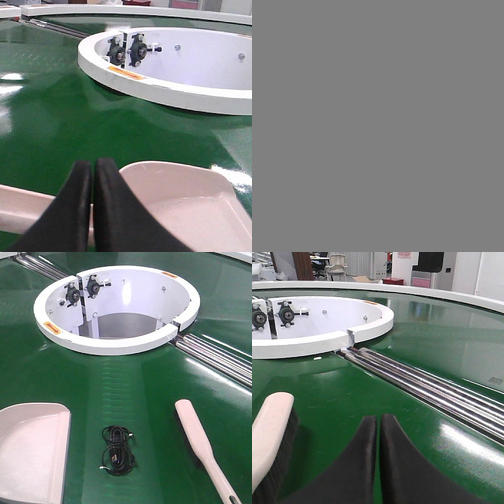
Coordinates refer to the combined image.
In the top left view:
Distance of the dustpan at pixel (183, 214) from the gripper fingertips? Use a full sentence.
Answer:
The separation between the fingertips and the dustpan at pixel (183, 214) measures 26.0 centimeters.
